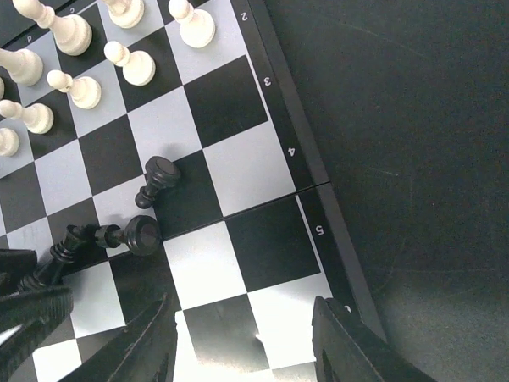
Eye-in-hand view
(1) What's the range from the camera to the board seen at column 246, row 257?
Solution: 0.138 metres
(2) how far is the black pawn seen at column 163, row 174 off the gripper centerline, left or right?
Solution: left by 0.033 metres
(3) Along the approach direction, how far must the gripper still advance to reach the black pawn seen at column 163, row 174?
Solution: 0.057 metres
